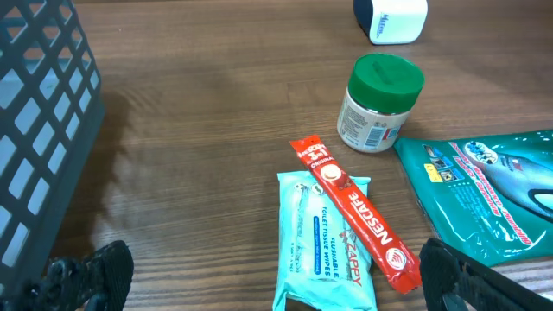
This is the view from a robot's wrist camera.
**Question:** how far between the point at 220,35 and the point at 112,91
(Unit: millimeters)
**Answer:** Around 190 millimeters.

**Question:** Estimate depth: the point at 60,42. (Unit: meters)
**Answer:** Around 0.227 meters.

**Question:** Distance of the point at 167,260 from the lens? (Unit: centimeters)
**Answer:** Around 22.7 centimeters.

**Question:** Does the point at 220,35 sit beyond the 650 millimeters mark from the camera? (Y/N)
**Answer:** N.

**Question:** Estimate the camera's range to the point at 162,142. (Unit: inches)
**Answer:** Around 12.1 inches.

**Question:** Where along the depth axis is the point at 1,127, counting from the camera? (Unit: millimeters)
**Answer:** Around 167 millimeters.

